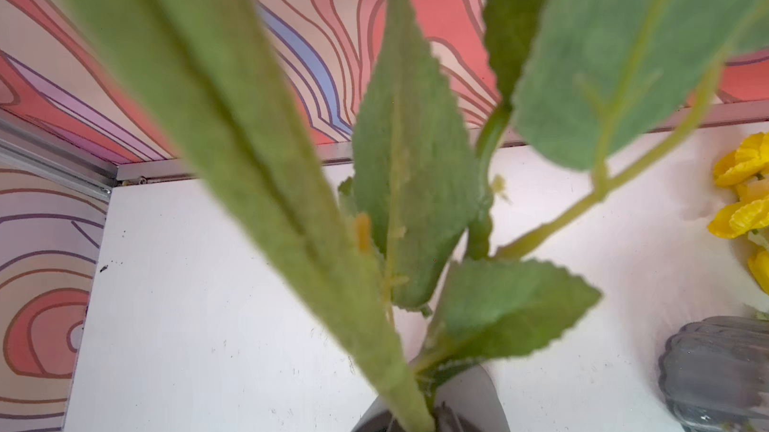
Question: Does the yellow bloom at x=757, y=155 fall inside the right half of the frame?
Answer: yes

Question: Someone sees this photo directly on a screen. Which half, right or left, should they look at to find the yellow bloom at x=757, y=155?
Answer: right

